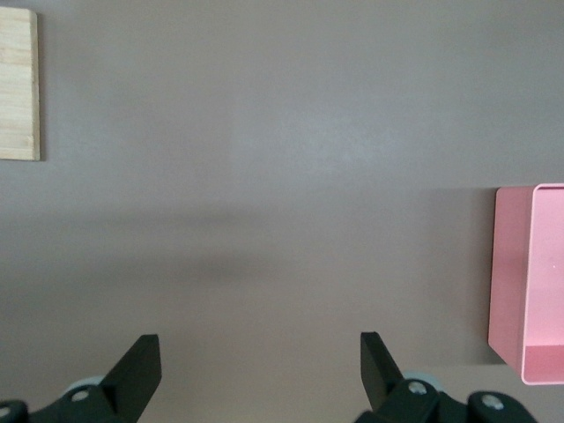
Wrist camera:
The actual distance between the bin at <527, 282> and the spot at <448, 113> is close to 0.304 metres.
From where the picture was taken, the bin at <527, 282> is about 0.529 metres away.
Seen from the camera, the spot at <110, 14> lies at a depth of 0.554 metres.
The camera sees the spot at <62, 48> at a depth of 0.559 metres.
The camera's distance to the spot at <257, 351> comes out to 0.634 metres.
